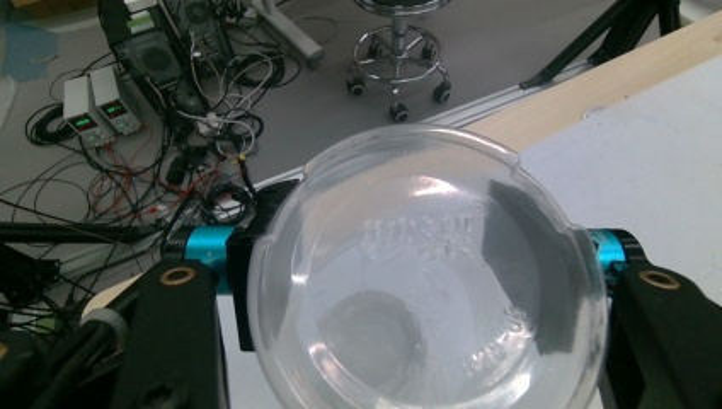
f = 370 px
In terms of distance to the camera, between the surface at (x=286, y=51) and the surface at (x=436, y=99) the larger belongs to the surface at (x=286, y=51).
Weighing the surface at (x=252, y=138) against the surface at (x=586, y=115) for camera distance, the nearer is the surface at (x=586, y=115).
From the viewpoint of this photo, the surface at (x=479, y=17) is 1.61 meters away.
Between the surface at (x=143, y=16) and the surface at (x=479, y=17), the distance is 1.30 meters.
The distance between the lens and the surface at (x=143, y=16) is 1.12 meters.
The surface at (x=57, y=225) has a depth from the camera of 0.98 meters.
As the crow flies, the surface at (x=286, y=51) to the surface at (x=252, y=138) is 0.48 meters.
